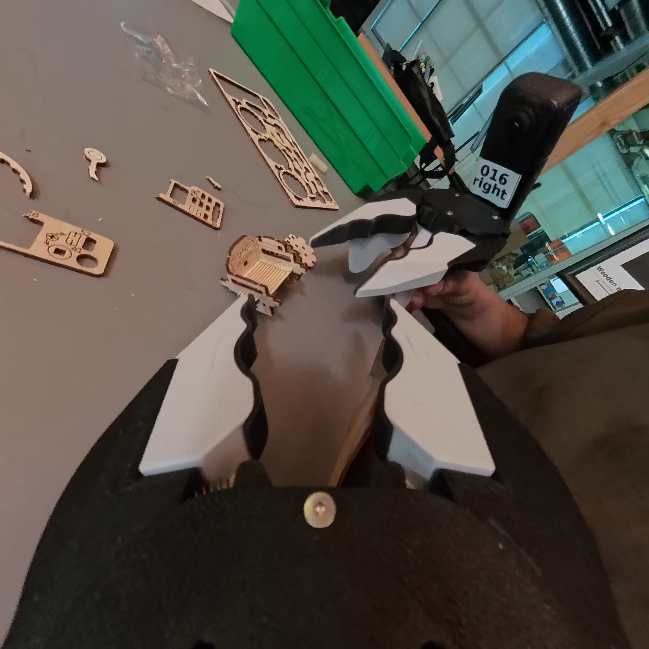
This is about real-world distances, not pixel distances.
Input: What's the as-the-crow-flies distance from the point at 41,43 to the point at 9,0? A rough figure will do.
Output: Estimated: 0.03 m.
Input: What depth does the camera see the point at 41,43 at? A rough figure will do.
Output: Depth: 0.16 m.
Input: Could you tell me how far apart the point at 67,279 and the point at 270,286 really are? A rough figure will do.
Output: ~0.09 m
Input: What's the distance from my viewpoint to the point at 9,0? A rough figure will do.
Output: Estimated at 0.16 m.
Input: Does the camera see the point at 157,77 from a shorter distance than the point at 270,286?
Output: nope
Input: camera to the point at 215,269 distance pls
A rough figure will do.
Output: Somewhere near 0.17 m.
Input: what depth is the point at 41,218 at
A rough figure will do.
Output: 0.11 m or so.
